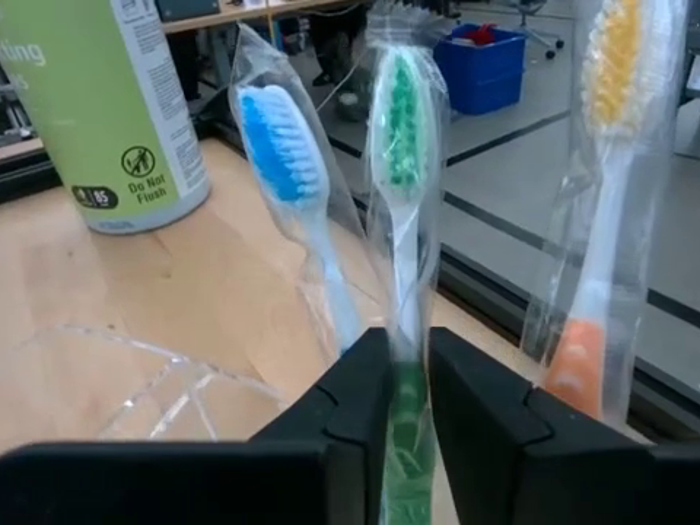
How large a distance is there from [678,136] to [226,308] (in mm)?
2762

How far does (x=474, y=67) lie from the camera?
262.7 centimetres

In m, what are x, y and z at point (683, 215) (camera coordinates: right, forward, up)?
(1.294, 1.785, 0.184)

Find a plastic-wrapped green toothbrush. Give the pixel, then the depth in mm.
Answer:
(400, 175), 102 mm

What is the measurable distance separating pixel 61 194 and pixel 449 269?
37.9 cm

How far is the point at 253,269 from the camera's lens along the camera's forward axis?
12.52 inches

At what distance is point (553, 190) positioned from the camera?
202.0 centimetres

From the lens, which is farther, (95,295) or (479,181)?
(479,181)

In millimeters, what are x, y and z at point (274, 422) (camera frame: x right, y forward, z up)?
(-10, 64, -22)

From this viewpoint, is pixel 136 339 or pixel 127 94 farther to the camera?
pixel 127 94

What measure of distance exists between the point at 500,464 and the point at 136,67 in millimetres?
341

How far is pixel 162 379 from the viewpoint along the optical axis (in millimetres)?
246

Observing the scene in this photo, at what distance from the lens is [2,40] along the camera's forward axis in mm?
294

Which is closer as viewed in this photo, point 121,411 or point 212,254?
point 121,411

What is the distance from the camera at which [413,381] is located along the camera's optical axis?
0.10 m

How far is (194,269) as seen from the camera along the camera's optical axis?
0.33 m

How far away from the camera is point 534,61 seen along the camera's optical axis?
354.2 cm

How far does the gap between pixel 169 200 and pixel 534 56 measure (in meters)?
3.93
